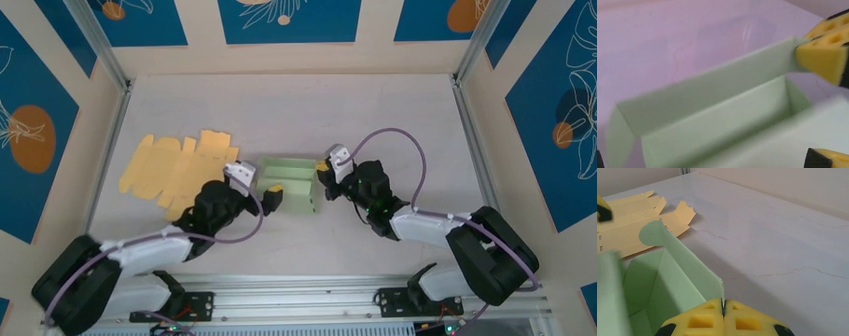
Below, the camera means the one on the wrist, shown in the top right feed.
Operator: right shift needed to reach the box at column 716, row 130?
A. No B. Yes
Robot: B
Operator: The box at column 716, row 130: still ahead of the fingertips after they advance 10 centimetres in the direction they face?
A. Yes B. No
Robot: B
